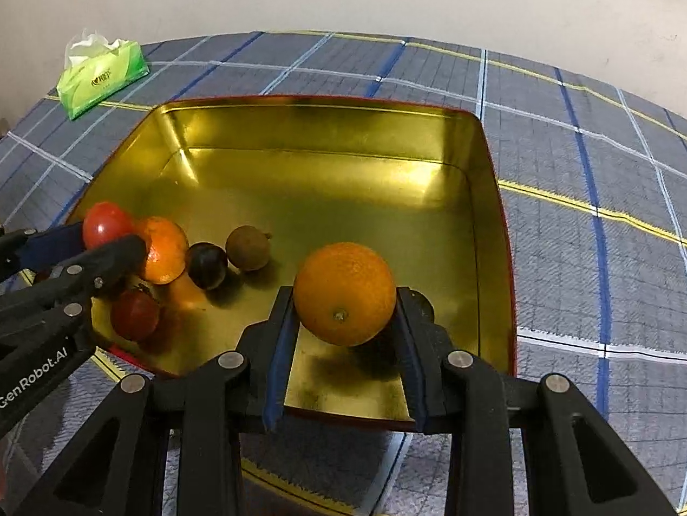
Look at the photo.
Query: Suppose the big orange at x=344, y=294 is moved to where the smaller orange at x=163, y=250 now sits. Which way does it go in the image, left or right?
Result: left
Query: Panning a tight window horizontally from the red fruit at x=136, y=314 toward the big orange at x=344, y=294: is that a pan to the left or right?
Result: right
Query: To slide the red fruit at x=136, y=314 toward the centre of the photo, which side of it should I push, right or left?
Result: left
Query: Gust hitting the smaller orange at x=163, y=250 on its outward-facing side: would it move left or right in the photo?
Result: right
